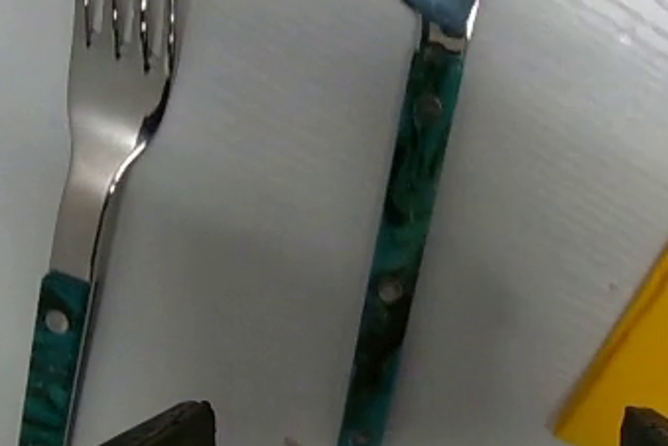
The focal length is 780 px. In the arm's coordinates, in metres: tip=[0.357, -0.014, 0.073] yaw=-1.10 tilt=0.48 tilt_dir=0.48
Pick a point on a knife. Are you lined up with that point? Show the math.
Knife: pixel (406, 192)
Spot straight below the gripper: (423, 309)
Gap right in the image ≈ -0.003 m
Gap up in the image ≈ 0.033 m
Image right, in the arm's axes = (cos(yaw), sin(yaw)) = (cos(-1.10), sin(-1.10)) = (0.454, -0.891)
Image up, in the arm's axes = (-sin(yaw), cos(yaw)) = (0.891, 0.454)
Move = gap right * image right + gap up * image up = -0.003 * (0.454, -0.891) + 0.033 * (0.891, 0.454) = (0.028, 0.018) m
Target = tip + move = (0.357, -0.014) + (0.028, 0.018) = (0.385, 0.004) m
Distance to move = sqrt(0.028^2 + 0.018^2) = 0.033 m
Lined up (within 0.02 m)? 0.033 >= 0.02, so no
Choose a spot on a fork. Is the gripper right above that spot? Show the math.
Fork: pixel (91, 231)
Spot straight below the gripper: (423, 309)
Gap right in the image ≈ -0.086 m
Gap up in the image ≈ 0.021 m
Image right, in the arm's axes = (cos(yaw), sin(yaw)) = (cos(-1.10), sin(-1.10)) = (0.454, -0.891)
Image up, in the arm's axes = (-sin(yaw), cos(yaw)) = (0.891, 0.454)
Move = gap right * image right + gap up * image up = -0.086 * (0.454, -0.891) + 0.021 * (0.891, 0.454) = (-0.020, 0.086) m
Target = tip + move = (0.357, -0.014) + (-0.020, 0.086) = (0.337, 0.072) m
Distance to move = sqrt((-0.020)^2 + 0.086^2) = 0.088 m
Lined up (within 0.02 m)? 0.088 >= 0.02, so no
